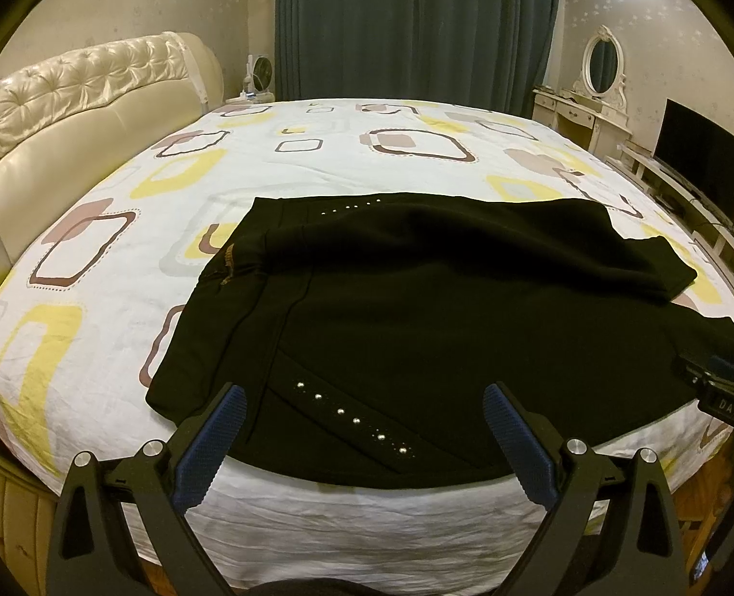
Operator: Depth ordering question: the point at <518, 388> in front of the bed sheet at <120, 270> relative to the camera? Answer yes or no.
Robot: yes
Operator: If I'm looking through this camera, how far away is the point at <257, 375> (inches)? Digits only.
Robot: 7.7
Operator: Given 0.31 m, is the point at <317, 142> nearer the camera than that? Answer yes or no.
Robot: no
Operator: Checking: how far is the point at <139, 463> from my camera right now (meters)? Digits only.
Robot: 0.053
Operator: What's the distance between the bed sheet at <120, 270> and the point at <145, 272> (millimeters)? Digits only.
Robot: 58
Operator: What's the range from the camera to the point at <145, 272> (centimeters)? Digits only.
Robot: 29.1
